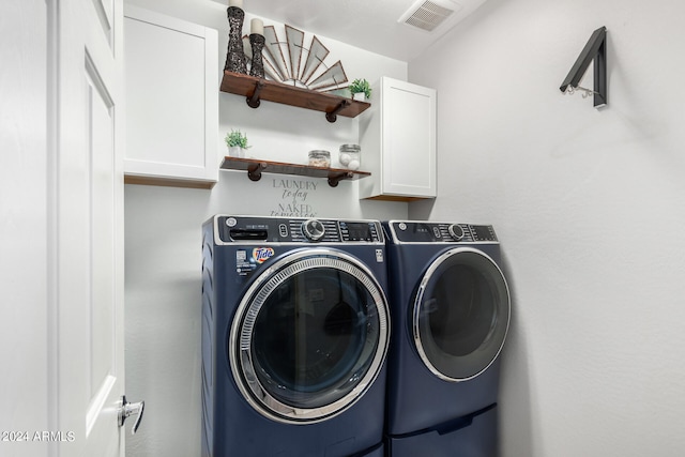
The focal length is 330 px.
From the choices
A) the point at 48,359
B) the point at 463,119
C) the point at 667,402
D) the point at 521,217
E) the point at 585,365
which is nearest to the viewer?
the point at 48,359

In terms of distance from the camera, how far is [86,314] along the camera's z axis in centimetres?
62

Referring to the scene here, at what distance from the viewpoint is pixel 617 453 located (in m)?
1.29

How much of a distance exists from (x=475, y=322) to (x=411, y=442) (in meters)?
0.60

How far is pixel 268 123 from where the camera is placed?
6.50 ft

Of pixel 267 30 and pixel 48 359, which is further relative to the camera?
pixel 267 30

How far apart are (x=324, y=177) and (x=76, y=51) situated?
1.53 meters

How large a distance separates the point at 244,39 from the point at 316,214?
1.08 metres

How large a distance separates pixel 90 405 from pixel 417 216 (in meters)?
2.05

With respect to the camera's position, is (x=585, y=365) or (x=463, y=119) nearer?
(x=585, y=365)

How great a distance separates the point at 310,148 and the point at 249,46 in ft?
2.16

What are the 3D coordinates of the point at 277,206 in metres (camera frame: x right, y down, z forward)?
(-0.39, -0.14, 1.98)

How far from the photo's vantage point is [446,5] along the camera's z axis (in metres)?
1.84

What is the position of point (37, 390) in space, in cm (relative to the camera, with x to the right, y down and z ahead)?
(-38, 20, 40)

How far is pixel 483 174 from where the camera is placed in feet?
6.12

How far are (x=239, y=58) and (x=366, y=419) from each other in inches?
71.9

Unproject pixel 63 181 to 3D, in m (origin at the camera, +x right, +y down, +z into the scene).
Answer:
(-0.42, -0.07, 0.50)

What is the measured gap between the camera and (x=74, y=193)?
55 cm

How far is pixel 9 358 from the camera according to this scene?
13.2 inches

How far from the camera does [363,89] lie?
2.00 meters

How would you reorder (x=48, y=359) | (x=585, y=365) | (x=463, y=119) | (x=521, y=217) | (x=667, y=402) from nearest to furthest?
(x=48, y=359)
(x=667, y=402)
(x=585, y=365)
(x=521, y=217)
(x=463, y=119)

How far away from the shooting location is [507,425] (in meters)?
1.69

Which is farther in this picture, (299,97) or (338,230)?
(299,97)
